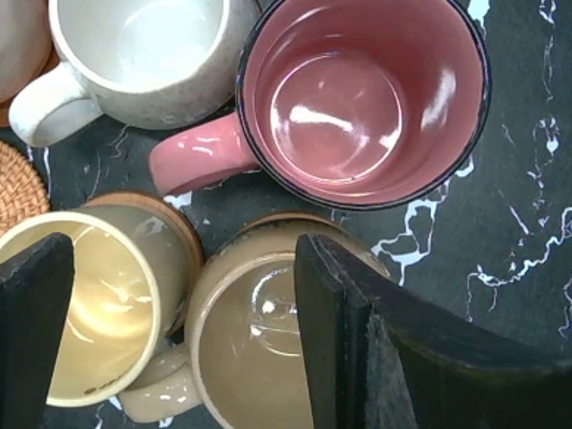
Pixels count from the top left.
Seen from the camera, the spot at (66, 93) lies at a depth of 243 millimeters.
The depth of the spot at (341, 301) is 104 millimeters.
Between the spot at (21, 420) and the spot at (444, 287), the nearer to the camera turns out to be the spot at (21, 420).
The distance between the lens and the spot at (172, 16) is 308 millimeters.
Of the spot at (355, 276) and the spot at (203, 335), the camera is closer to the spot at (355, 276).
